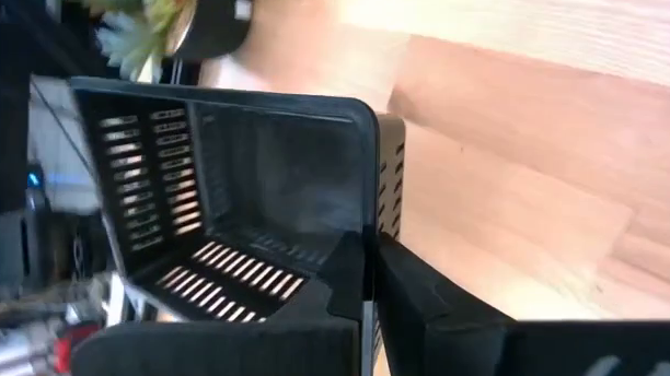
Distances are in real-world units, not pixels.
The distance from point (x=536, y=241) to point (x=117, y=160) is 20 cm.
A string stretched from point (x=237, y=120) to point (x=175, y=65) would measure 24 cm.
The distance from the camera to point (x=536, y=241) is 16 cm.
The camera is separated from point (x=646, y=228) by 14 cm.
